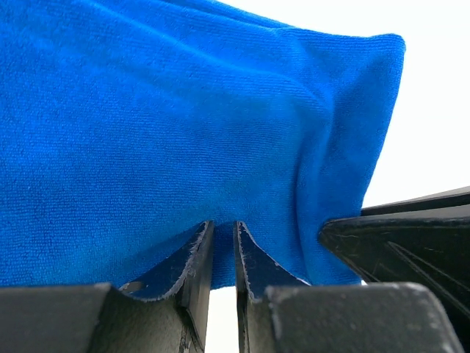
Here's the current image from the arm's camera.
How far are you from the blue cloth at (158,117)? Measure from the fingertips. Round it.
Close to 6 cm.
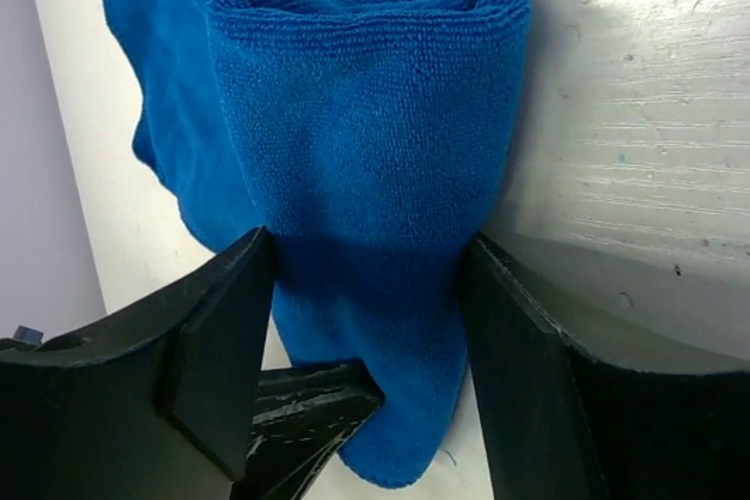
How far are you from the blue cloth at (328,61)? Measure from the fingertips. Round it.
Close to 6 cm.
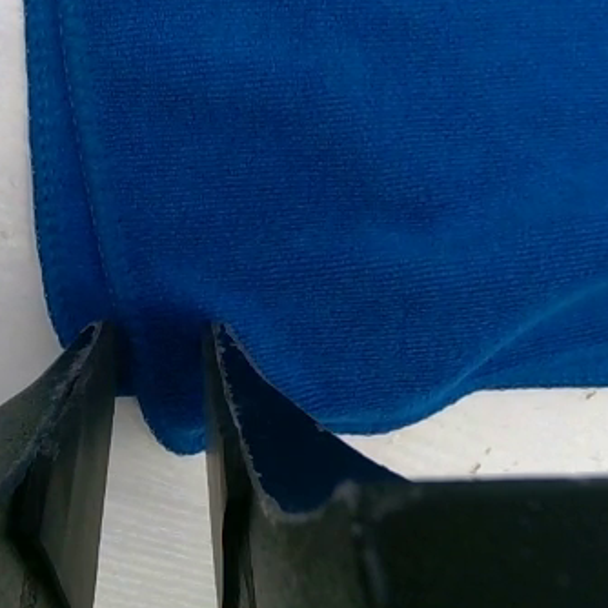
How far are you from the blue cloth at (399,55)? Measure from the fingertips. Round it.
Close to 8 cm.
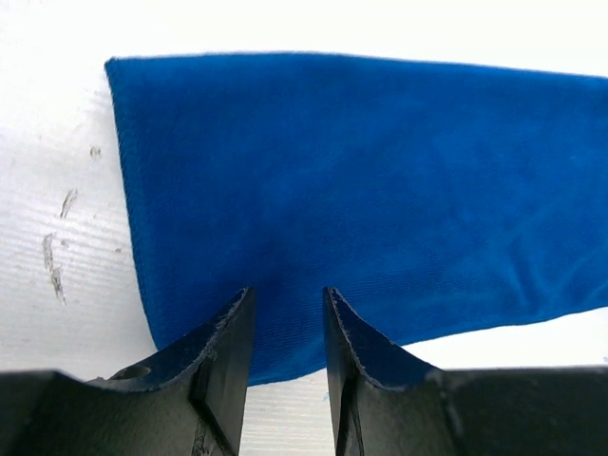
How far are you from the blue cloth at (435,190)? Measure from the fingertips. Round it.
Close to 9 cm.
